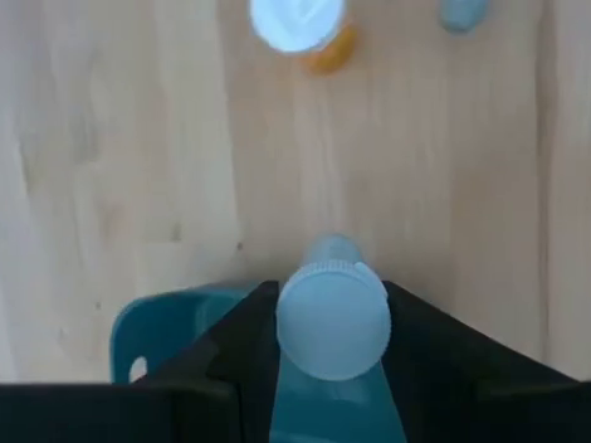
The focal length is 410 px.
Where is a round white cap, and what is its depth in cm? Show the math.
Pixel: (332, 312)
Edge pixels: (333, 261), (333, 380)
Apparent span = 380 − 261 = 119 px
Real span ≈ 2.7 cm
Distance from the camera = focal length × real span ÷ apparent span = 410 × 2.7 ÷ 119 = 9.3 cm
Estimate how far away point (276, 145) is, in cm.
27.0
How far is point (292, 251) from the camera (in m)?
0.278
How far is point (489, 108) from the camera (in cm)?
23.3
